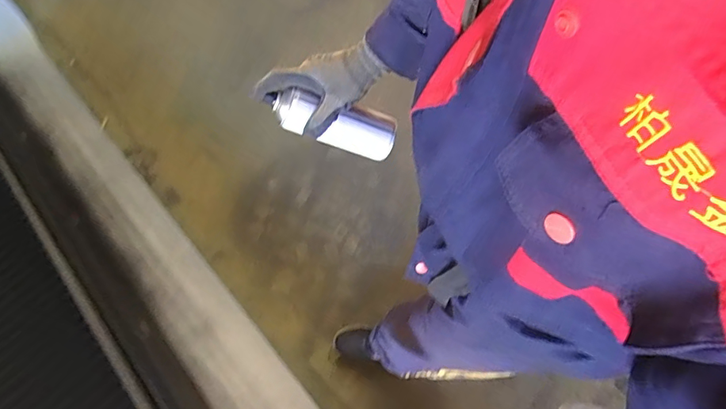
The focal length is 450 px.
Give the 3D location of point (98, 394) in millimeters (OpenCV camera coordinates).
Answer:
(-739, 532, 1246)

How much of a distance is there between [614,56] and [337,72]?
0.420 metres

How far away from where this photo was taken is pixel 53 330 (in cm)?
128.5

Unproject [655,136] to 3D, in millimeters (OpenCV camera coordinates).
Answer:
(111, -26, 170)

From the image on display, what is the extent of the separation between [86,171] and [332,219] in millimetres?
889

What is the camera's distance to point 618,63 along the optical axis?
177 millimetres

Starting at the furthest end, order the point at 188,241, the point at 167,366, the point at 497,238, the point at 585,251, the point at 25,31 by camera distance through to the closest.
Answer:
the point at 25,31 > the point at 188,241 > the point at 167,366 > the point at 497,238 > the point at 585,251

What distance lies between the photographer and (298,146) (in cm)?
160.1

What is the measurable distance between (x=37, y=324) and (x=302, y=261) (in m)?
0.775

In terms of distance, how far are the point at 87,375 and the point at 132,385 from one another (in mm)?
231

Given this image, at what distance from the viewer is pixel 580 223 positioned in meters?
0.203

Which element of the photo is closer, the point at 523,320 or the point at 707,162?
the point at 707,162

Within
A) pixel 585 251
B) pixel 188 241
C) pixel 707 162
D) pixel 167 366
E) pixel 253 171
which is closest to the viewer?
pixel 707 162

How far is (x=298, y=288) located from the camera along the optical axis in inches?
55.92

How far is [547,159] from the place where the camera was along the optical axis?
21.3 cm

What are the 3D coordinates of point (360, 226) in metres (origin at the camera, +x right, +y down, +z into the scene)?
(-0.009, 0.074, 1.492)

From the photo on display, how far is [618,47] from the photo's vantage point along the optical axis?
0.572 feet

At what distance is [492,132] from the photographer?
283 millimetres

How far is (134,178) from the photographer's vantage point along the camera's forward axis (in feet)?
5.585

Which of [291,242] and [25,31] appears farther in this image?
[25,31]

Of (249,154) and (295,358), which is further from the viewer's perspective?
(249,154)

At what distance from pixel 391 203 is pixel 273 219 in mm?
401

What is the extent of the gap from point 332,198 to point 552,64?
4.413 feet
